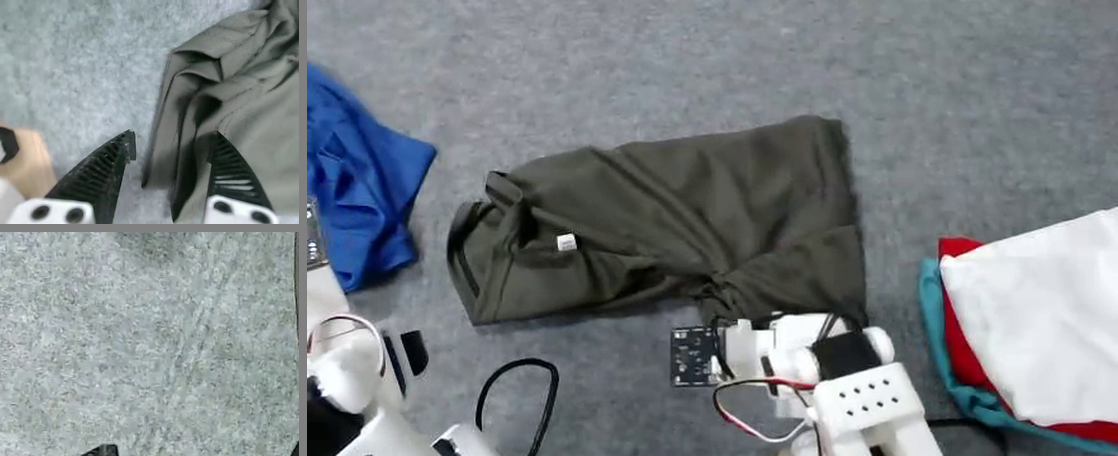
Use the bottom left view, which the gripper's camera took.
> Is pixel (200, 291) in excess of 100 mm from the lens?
Yes.
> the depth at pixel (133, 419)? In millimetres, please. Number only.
263
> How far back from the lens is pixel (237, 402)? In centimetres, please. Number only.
25.3
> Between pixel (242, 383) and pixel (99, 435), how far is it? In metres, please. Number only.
0.079
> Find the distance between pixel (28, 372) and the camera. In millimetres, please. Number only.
274
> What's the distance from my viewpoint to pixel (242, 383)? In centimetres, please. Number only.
25.2
